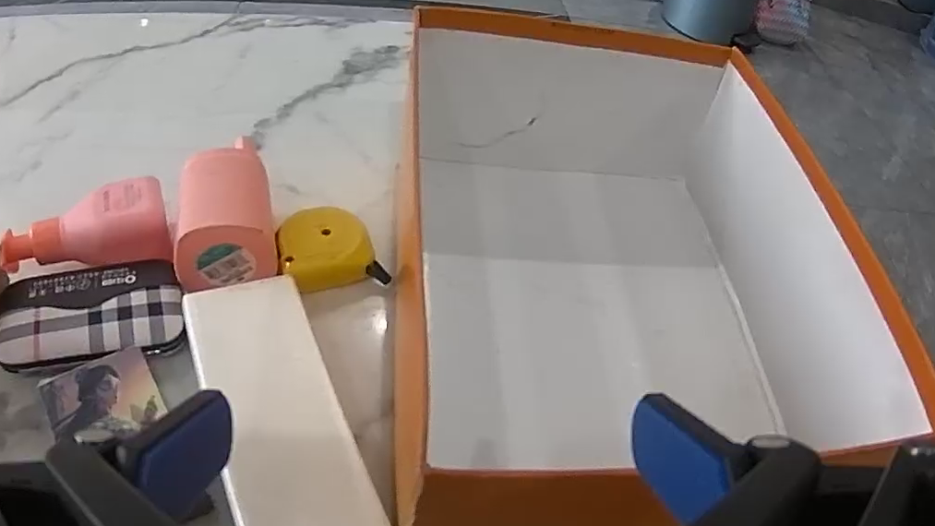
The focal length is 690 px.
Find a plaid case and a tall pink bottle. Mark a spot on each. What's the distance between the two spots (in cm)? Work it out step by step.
Plaid case: at (72, 316), depth ≈ 32.2 cm
Tall pink bottle: at (225, 217), depth ≈ 34.5 cm
Offset in the image plane ≈ 9.5 cm
Depth offset = 34.5 - 32.2 = 2.3 cm
Total distance = sqrt(offset in the image plane^2 + depth offset^2) = sqrt(9.5^2 + 2.3^2) = 9.8 cm
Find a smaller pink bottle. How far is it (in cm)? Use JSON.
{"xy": [118, 225], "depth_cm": 35.3}
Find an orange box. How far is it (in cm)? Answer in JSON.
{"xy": [620, 225], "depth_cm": 45.6}
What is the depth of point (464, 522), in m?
0.211
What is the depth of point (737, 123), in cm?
41.4
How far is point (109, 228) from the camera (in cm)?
35.2
